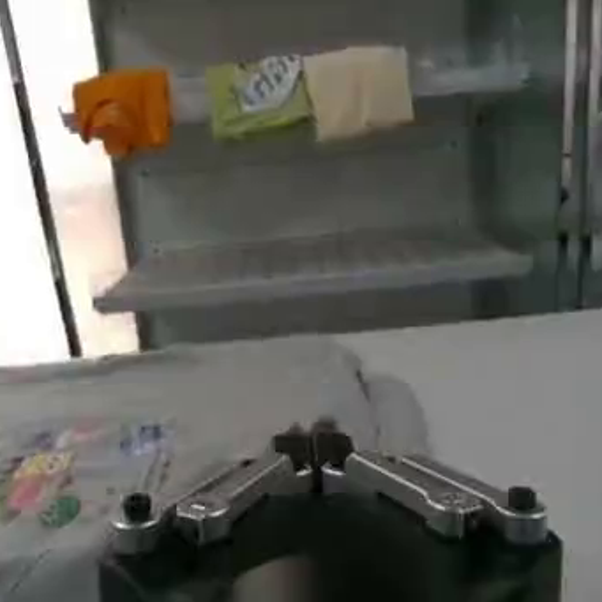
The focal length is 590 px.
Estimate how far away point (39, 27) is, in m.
1.601
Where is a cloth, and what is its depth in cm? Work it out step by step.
Pixel: (357, 80)
Edge pixels: (311, 100), (408, 81)
Size in pixels = sqrt((408 - 311)**2 + (100 - 81)**2) = 99 px
True size ~ 18.4 cm
Depth = focal length * true size / size in pixels = 590 * 18.4 / 99 = 109.7 cm
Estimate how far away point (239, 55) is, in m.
1.449
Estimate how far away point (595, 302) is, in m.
1.540
